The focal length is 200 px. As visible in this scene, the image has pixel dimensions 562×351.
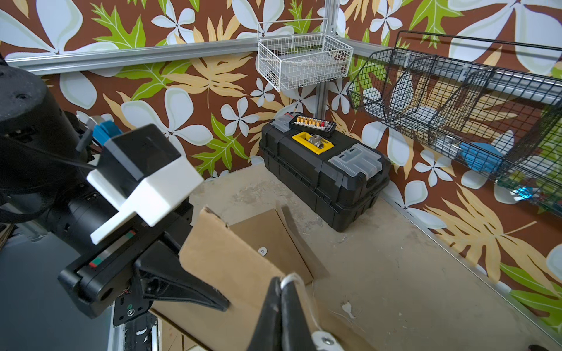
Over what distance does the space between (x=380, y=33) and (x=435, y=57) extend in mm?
193

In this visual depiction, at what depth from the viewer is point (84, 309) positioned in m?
0.138

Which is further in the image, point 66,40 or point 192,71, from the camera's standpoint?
point 192,71

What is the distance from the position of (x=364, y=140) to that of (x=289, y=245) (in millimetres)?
459

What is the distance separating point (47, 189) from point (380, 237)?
0.642 metres

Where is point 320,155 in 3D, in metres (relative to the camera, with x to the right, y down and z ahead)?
(0.114, -0.050, 0.547)

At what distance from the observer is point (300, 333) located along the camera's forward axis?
63mm

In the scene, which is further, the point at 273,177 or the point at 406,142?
the point at 273,177

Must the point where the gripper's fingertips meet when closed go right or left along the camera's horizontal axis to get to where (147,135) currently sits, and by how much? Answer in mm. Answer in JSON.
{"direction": "left", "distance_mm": 77}

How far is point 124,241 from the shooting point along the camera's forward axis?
5.69 inches

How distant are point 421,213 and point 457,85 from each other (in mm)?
352

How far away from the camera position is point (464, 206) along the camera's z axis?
505mm

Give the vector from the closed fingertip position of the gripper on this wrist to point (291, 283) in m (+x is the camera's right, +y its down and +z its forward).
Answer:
(0.004, -0.006, -0.009)

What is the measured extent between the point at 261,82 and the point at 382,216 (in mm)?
584

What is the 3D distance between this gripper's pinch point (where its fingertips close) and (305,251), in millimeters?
468

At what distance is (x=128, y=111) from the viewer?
55.5 centimetres

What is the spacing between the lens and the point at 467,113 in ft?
1.442

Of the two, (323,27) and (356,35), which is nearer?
(356,35)

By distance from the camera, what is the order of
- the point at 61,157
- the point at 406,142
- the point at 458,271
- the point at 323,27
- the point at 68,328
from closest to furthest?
the point at 61,157
the point at 68,328
the point at 458,271
the point at 406,142
the point at 323,27

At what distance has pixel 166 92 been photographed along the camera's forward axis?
1.893ft

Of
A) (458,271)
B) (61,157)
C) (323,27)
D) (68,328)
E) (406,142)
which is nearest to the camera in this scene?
(61,157)

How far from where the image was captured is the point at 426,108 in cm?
51.0

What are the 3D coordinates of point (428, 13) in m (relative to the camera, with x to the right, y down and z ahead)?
(0.340, -0.343, 0.449)

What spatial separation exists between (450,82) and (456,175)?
0.212 meters

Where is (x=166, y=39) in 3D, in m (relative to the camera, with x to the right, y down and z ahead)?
(-0.293, -0.328, 0.509)

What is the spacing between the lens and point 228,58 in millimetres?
609

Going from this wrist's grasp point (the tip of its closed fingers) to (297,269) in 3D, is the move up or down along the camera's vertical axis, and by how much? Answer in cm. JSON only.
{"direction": "down", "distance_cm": 17.1}
